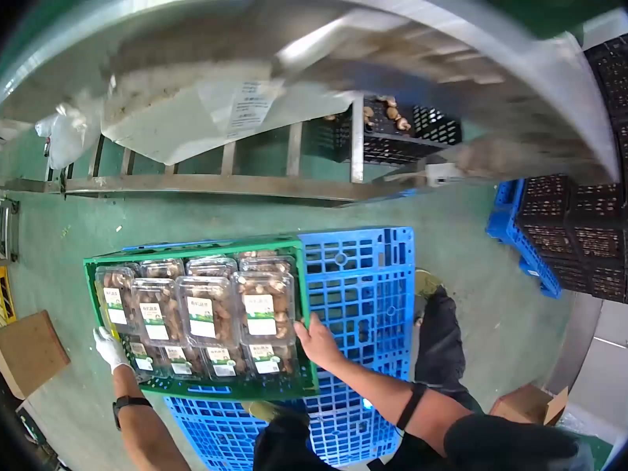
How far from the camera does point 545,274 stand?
931 millimetres

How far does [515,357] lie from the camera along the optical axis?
126.3 cm

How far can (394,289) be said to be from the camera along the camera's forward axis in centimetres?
76.1

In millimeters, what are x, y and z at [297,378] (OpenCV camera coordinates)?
(-49, 397, 587)

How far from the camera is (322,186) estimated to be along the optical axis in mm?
509

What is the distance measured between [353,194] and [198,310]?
420 mm

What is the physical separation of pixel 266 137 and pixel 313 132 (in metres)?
0.17

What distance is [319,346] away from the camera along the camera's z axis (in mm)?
447

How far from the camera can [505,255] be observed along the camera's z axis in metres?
1.02

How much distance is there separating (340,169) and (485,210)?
757 millimetres

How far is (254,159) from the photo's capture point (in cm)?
80.2

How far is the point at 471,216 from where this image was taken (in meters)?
0.95

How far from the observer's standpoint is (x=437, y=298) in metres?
0.80

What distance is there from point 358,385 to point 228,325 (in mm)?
303

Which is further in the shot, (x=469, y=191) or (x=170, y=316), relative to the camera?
(x=469, y=191)

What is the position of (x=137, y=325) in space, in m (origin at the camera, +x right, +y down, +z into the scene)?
(-0.421, 0.216, 0.429)

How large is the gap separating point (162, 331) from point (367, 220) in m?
0.75

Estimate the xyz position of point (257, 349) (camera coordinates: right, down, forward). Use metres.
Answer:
(-0.143, 0.286, 0.544)

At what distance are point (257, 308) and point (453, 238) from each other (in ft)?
2.89
